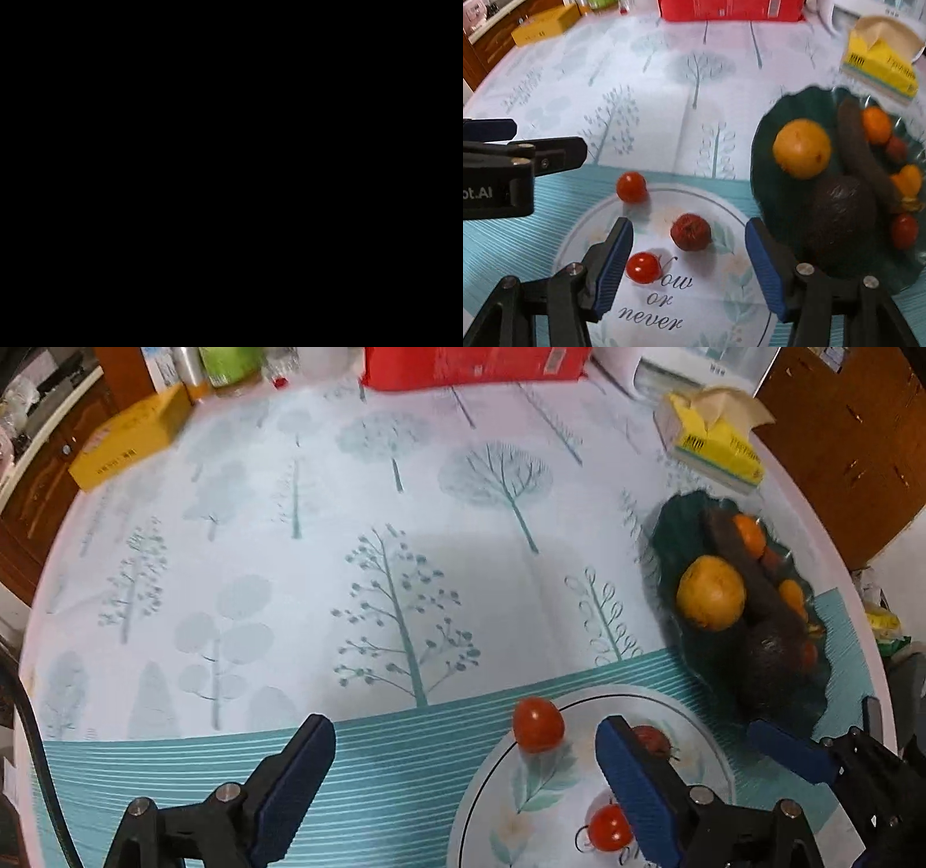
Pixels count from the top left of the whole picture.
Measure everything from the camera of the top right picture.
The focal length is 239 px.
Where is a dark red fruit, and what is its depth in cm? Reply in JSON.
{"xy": [690, 231], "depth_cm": 17.4}
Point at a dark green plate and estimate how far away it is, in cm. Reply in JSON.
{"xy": [769, 125], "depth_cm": 22.1}
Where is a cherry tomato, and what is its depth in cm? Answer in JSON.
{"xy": [631, 186], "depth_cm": 20.1}
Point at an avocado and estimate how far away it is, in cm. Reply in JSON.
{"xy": [840, 215], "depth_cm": 13.9}
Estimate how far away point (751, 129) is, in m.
0.252
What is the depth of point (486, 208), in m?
0.065
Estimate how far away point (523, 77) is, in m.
0.372
